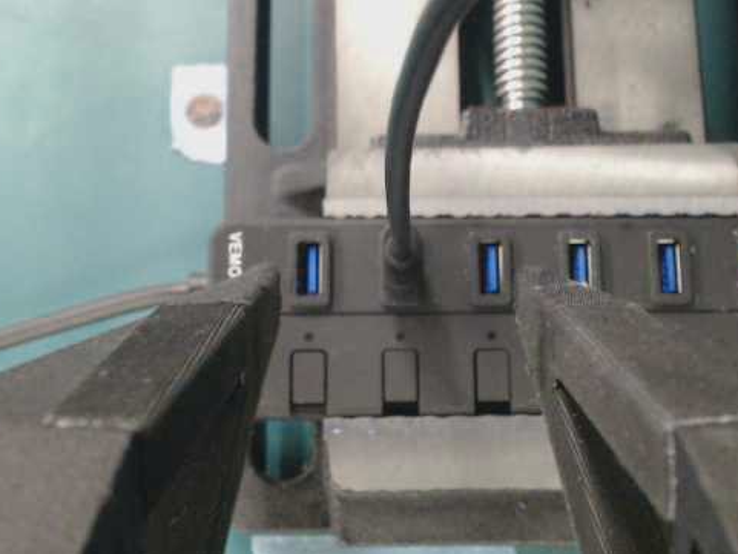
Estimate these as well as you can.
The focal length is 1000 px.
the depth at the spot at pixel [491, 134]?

Roughly 24.1 cm from the viewpoint.

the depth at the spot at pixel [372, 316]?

Roughly 22.5 cm from the viewpoint.

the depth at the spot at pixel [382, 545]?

Roughly 22.7 cm from the viewpoint.

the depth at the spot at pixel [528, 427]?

Roughly 22.2 cm from the viewpoint.

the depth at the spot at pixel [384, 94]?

Roughly 26.1 cm from the viewpoint.

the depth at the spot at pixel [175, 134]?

Roughly 28.9 cm from the viewpoint.

